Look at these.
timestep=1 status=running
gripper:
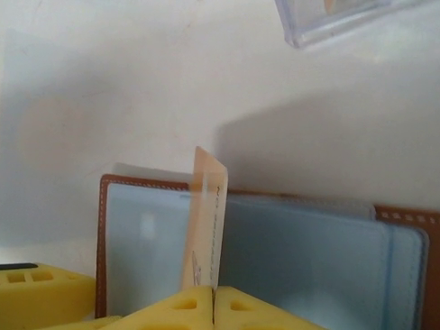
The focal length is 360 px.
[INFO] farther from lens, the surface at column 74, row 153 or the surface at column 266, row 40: The surface at column 74, row 153.
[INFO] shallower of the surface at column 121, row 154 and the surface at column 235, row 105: The surface at column 235, row 105.
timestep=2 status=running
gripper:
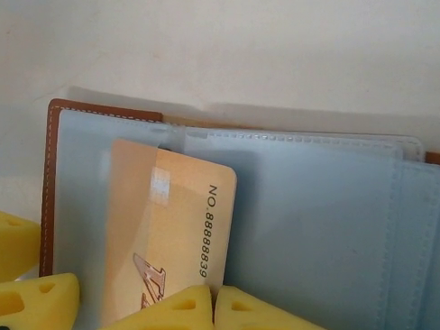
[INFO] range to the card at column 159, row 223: 10.6cm.
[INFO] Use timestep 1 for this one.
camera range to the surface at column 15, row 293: 16.0cm.
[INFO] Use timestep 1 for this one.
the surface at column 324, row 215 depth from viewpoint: 10.9cm.
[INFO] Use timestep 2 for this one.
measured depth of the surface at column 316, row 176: 8.3cm.
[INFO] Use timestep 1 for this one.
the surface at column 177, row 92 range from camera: 16.2cm.
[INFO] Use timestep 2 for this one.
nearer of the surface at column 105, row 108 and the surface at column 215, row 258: The surface at column 215, row 258.
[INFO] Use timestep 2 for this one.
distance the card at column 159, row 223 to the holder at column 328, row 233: 4.9cm.
